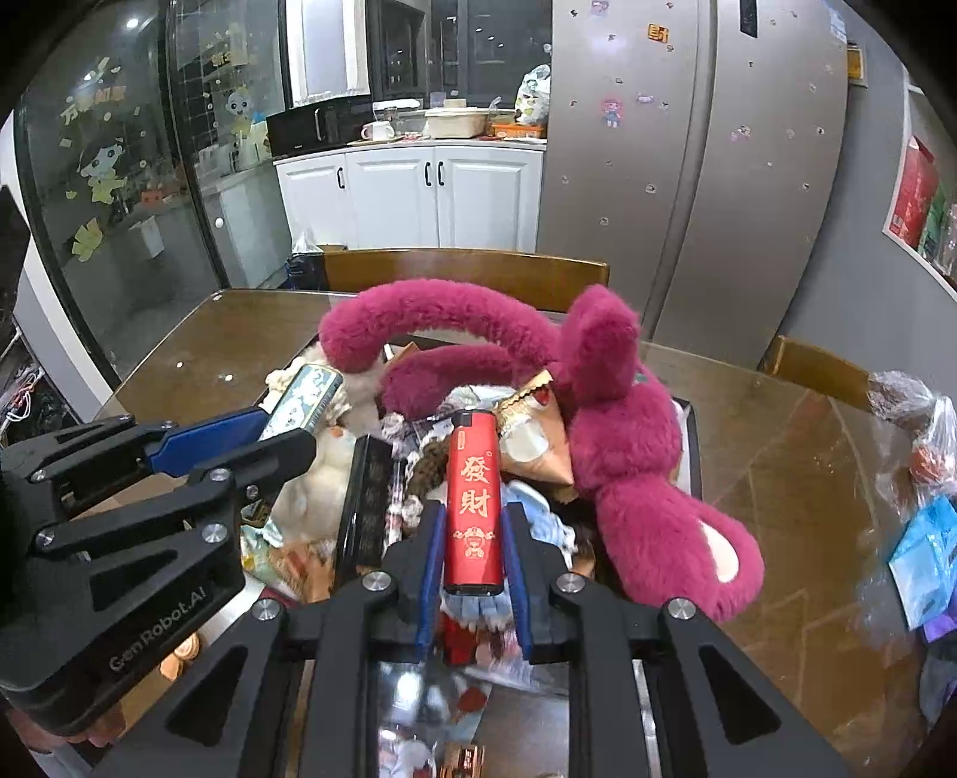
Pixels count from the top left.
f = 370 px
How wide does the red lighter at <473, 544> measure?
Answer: roughly 18 millimetres
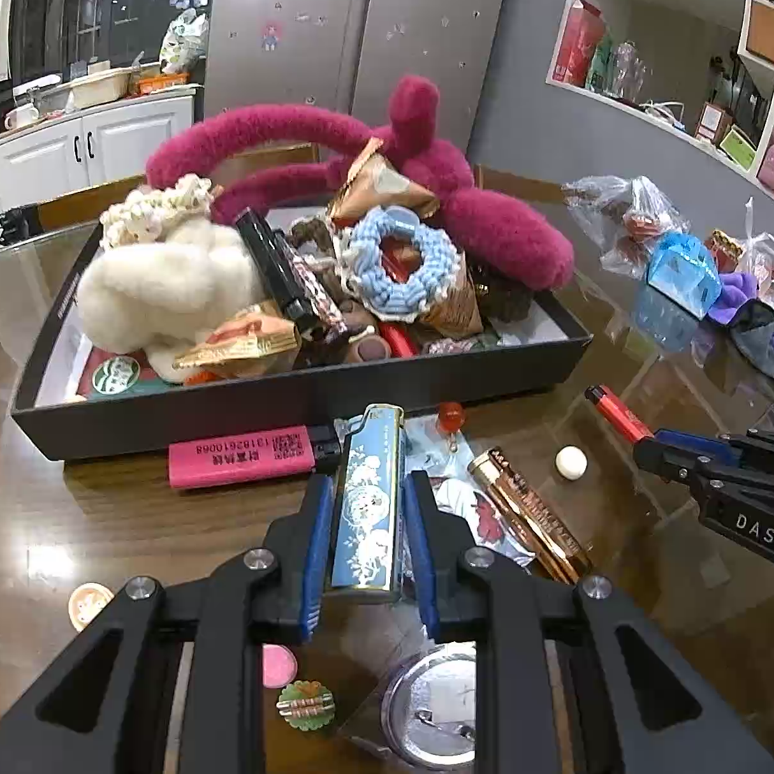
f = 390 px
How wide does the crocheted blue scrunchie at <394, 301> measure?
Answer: roughly 54 millimetres
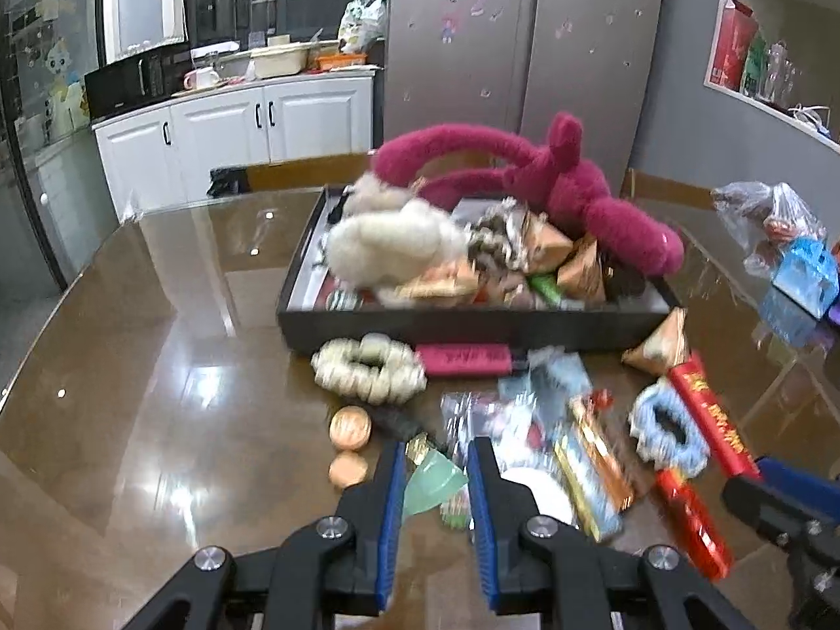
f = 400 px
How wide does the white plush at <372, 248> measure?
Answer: roughly 52 millimetres
